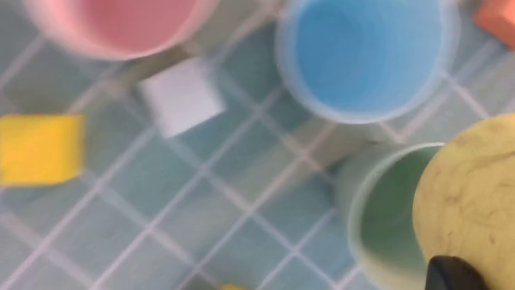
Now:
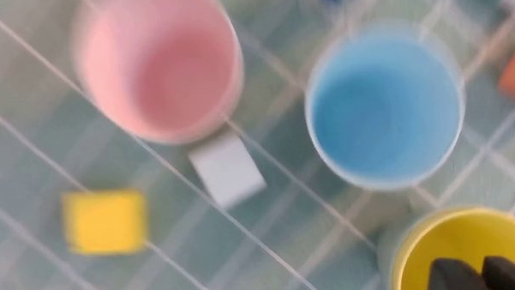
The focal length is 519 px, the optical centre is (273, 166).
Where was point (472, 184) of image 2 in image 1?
[437, 118]
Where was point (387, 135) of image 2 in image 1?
[358, 63]
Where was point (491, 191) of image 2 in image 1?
[455, 127]
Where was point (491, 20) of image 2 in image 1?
out of view
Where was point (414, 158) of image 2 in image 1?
[389, 89]
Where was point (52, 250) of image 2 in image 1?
out of view
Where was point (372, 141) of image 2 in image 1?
[341, 69]
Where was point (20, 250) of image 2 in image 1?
out of view
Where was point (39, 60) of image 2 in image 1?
out of view
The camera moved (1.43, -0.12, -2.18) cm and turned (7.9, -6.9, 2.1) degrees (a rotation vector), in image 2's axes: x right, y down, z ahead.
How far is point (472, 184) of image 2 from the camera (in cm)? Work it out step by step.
Match in image 1: (437, 118)
Lens distortion: small
Without the rotation = (437, 118) rotated by (-7.9, 6.9, -2.1) degrees = (507, 182)
Shift in x = 507 - 472 = 35 px
Pixels from centre = 507 - 273 = 234 px
Depth = (focal length * move right - pixels from centre * move ahead) / shift = (519 * 1.43 - 234 * (-2.18)) / 35 = (742.17 - (-510.12)) / 35 = 1252.29 / 35 = 35.8 cm
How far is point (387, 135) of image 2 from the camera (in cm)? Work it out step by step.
Match in image 1: (358, 63)
Lens distortion: small
Without the rotation = (358, 63) rotated by (-7.9, 6.9, -2.1) degrees = (419, 130)
Shift in x = 419 - 387 = 32 px
Pixels from centre = 419 - 273 = 146 px
Depth = (focal length * move right - pixels from centre * move ahead) / shift = (519 * 1.43 - 146 * (-2.18)) / 32 = (742.17 - (-318.28)) / 32 = 1060.45 / 32 = 33.1 cm
